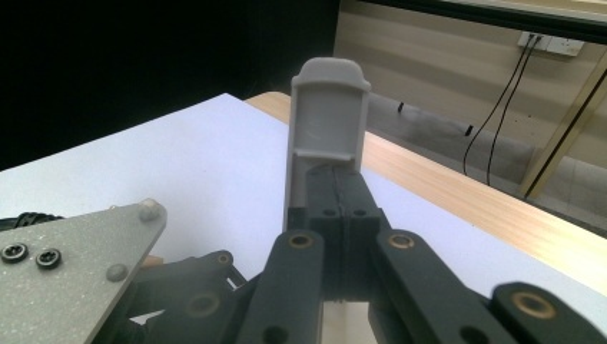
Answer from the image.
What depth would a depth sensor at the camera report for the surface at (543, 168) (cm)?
123.1

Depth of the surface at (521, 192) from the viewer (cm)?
133.9

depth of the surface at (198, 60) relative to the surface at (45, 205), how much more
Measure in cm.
48.3

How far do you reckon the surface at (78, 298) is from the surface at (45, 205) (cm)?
31.5

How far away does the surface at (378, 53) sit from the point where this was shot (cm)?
139.7

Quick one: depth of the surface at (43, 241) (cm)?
7.2

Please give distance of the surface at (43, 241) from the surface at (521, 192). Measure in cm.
162.1

